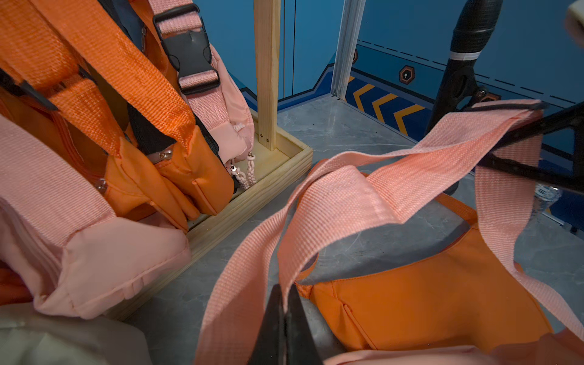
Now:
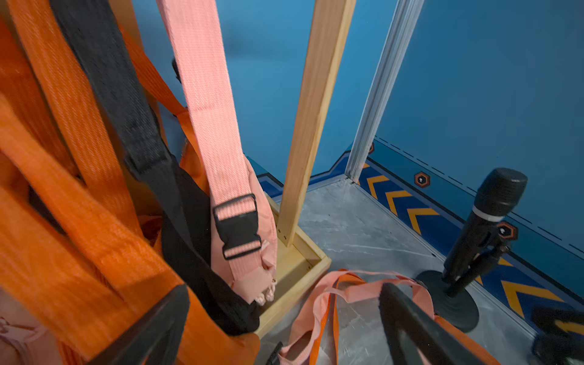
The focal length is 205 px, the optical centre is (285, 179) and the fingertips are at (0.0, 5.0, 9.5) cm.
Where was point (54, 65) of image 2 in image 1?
out of view
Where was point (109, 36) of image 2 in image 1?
out of view
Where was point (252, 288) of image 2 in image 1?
[224, 146]
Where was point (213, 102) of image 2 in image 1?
out of view
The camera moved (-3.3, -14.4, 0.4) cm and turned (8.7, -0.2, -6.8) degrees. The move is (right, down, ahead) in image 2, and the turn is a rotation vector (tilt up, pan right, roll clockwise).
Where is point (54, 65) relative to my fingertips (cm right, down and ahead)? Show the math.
In image 1: out of view, so can't triangulate
Estimated depth ≈ 12.2 cm
Right of the camera ≈ -13.8 cm
Down from the camera ≈ -6.4 cm
From the fingertips = (right, down, depth) - fingertips = (-13.8, -6.4, 12.2) - (0.0, 5.0, 9.5) = (-13.8, -11.4, 2.7) cm
Would the fingertips close on that exact spot? no
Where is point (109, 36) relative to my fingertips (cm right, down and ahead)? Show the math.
In image 1: out of view, so can't triangulate
Estimated depth ≈ 11.8 cm
Right of the camera ≈ -10.2 cm
Down from the camera ≈ -7.8 cm
From the fingertips = (right, down, depth) - fingertips = (-10.2, -7.8, 11.8) - (0.0, 5.0, 9.5) = (-10.2, -12.8, 2.3) cm
Would the fingertips close on that exact spot? no
